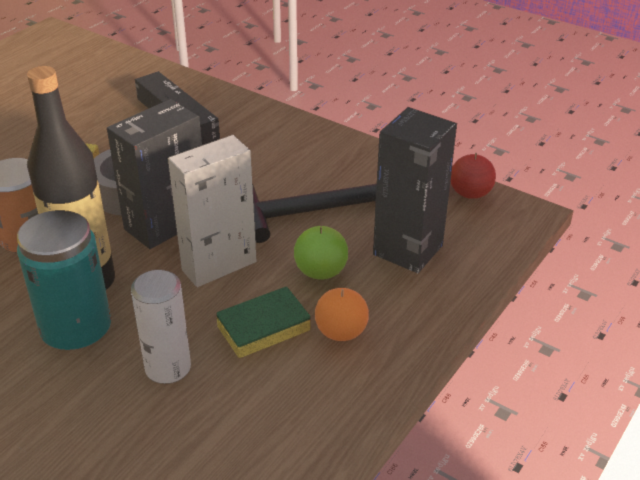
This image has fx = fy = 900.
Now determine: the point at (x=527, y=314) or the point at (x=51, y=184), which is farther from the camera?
In terms of distance to the camera, between the point at (x=527, y=314) and the point at (x=51, y=184) the larger belongs to the point at (x=527, y=314).
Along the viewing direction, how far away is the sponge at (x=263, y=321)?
The z-distance from the camera to the sponge at (x=263, y=321) is 1.08 m.
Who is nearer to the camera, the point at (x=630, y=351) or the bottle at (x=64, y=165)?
In the depth comparison of the point at (x=630, y=351) and the bottle at (x=64, y=165), the closer one is the bottle at (x=64, y=165).
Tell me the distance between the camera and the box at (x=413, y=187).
The z-distance from the camera to the box at (x=413, y=187) is 1.10 m.
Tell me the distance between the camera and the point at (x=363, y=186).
As far as I can tell, the point at (x=363, y=186) is 1.29 m from the camera.
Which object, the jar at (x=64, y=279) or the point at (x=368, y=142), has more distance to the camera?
Given the jar at (x=64, y=279) and the point at (x=368, y=142), the farther one from the lens is the point at (x=368, y=142).
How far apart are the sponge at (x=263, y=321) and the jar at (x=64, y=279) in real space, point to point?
A string stretched from the sponge at (x=263, y=321) to the jar at (x=64, y=279) would measure 0.24 m.
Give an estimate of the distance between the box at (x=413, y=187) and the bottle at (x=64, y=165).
Measured in 3D, the distance from the box at (x=413, y=187) to the bottle at (x=64, y=165) is 0.41 m.
